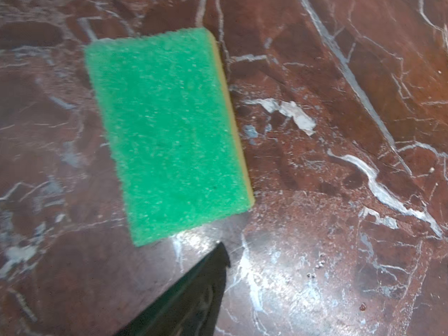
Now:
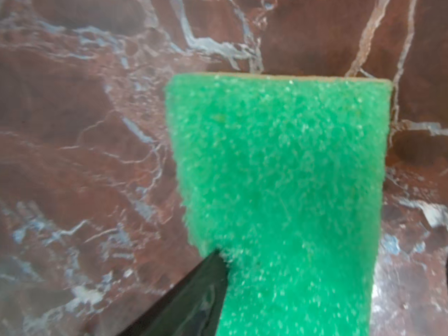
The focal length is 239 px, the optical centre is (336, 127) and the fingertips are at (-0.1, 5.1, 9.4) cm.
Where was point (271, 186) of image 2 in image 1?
[156, 90]
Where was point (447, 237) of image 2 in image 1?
[281, 117]
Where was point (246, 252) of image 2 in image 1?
[149, 137]
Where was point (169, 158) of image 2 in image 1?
[88, 114]
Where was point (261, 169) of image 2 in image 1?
[149, 82]
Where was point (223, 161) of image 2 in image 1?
[124, 83]
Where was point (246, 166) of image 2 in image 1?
[139, 82]
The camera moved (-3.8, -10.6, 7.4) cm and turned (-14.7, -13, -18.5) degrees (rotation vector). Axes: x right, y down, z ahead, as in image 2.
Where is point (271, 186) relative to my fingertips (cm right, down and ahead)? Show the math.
Same point in image 1: (156, 90)
Lens distortion: small
Without the rotation = (156, 90) rotated by (14.7, 13, 18.5) degrees = (245, -14)
Parallax in y = -14 − 186 = -200 px
Pixels from centre = -14 − 127 = -141 px
Depth = (focal length × move down − pixels from centre × move ahead) / parallax = (239 × (-10.6) − (-141) × 7.4) / (-200) = (-2533.4 − (-1043.4)) / (-200) = -1490 / (-200) = 7.5 cm
Right of the camera = (x − centre x) × depth / focal length = (271 − 336) × 7.5 / 239 = -2.0 cm
Down from the camera = (y − centre y) × depth / focal length = (186 − 127) × 7.5 / 239 = 1.9 cm
From the fingertips = (right, down, depth) − fingertips = (-2.0, 1.9, 7.5) − (-0.1, 5.1, 9.4) = (-1.9, -3.2, -1.9) cm
Would the fingertips close on that exact spot? no
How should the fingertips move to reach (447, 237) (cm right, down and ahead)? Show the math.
Same point in image 1: (281, 117)
Lens distortion: small
Without the rotation = (281, 117) rotated by (14.7, 13, 18.5) degrees = (350, 46)
Parallax in y = 46 − 237 = -191 px
Pixels from centre = 46 − 127 = -81 px
Depth = (focal length × move down − pixels from centre × move ahead) / parallax = (239 × (-10.6) − (-81) × 7.4) / (-191) = (-2533.4 − (-599.4)) / (-191) = -1934 / (-191) = 10.1 cm
Right of the camera ≈ 4.7 cm
Down from the camera ≈ 4.4 cm
From the fingertips = (right, down, depth) − fingertips = (4.7, 4.4, 10.1) − (-0.1, 5.1, 9.4) = (4.8, -0.7, 0.7) cm
Would the fingertips close on that exact spot? maybe
